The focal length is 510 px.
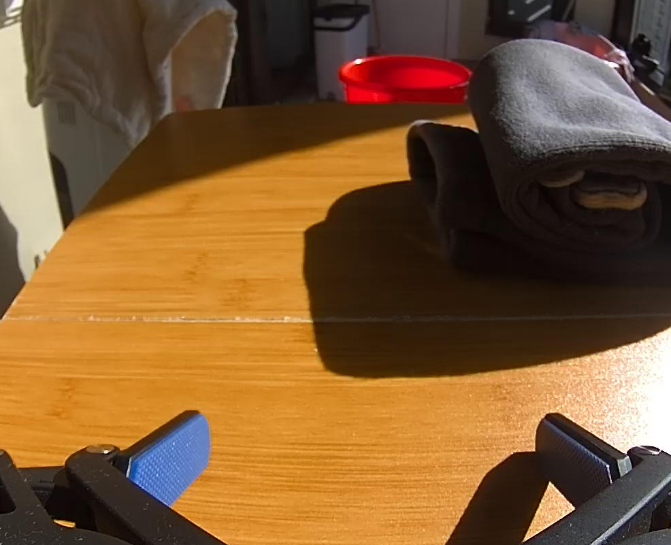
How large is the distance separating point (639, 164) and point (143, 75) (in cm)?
39.7

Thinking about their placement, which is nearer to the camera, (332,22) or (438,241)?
(438,241)

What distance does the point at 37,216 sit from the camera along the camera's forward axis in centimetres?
63.9

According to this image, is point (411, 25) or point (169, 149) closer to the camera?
point (169, 149)

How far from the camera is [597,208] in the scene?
19.8 centimetres

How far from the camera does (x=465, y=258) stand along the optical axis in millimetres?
218

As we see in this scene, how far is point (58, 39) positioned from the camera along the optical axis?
1.186 ft

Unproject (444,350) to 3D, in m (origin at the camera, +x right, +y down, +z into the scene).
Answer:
(0.041, 0.029, 0.186)

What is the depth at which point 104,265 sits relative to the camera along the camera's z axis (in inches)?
9.52

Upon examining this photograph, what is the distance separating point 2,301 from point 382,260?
1.899 feet

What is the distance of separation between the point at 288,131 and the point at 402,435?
271mm

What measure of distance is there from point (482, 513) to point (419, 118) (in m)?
0.316

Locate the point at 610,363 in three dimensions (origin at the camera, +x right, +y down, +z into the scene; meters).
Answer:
(0.106, 0.035, 0.174)

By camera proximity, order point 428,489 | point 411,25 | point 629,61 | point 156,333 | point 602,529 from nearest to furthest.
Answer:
1. point 602,529
2. point 428,489
3. point 156,333
4. point 629,61
5. point 411,25

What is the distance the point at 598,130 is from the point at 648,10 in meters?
2.466

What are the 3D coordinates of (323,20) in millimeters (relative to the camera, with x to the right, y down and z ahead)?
(-62, -1024, 1892)

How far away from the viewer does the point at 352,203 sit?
0.278 meters

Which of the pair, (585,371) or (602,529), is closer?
(602,529)

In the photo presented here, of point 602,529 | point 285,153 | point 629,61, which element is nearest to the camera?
point 602,529

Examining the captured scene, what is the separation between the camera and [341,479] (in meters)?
0.145

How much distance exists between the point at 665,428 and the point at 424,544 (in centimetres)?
9.8

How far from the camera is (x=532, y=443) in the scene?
0.493 ft

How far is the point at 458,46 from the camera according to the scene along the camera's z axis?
234.6 cm
